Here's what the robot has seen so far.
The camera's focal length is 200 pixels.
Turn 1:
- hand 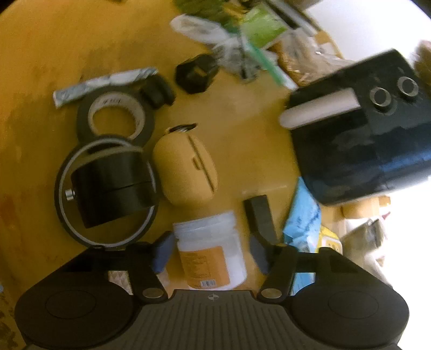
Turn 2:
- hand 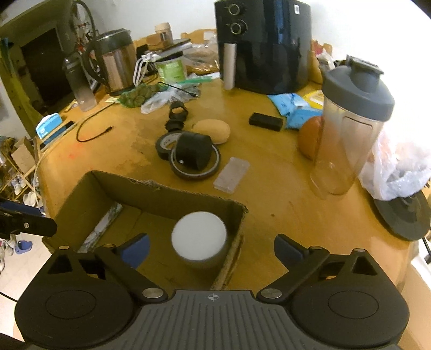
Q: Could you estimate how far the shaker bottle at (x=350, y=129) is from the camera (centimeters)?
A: 17.5 centimetres from the camera.
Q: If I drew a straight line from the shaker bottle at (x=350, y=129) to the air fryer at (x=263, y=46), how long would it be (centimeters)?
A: About 36.8 centimetres, straight-line.
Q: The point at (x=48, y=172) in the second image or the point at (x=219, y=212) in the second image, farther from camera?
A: The point at (x=48, y=172) in the second image is further away.
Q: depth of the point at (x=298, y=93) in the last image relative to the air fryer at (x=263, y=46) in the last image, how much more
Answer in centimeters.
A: It's 10.4 centimetres farther away.
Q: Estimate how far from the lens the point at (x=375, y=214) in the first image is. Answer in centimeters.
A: Roughly 40.8 centimetres.
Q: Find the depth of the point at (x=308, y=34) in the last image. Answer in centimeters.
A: 40.0 centimetres.
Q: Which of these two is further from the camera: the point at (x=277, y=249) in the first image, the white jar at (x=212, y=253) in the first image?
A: The white jar at (x=212, y=253) in the first image is further.
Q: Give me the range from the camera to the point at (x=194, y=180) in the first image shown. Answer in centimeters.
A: 16.0 centimetres or so.
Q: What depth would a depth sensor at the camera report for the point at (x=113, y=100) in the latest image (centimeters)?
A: Looks like 57.0 centimetres.
